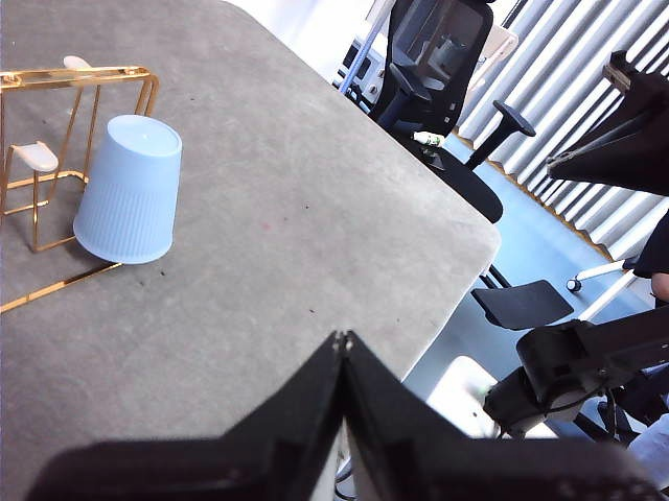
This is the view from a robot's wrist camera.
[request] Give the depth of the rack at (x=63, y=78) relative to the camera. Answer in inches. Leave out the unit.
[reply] 13.8
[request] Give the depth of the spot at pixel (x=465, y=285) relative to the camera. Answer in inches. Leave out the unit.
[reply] 28.7
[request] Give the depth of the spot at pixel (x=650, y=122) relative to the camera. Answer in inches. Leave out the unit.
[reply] 12.3
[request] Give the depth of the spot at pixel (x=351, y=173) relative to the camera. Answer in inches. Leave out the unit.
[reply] 31.2
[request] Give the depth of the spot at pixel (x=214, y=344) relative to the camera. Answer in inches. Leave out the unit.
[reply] 17.8
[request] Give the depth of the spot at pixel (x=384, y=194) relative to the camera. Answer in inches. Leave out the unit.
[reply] 31.3
